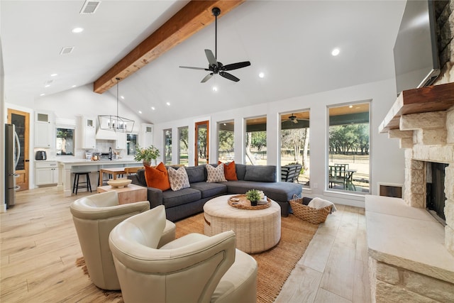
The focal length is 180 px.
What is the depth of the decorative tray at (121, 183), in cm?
258.4
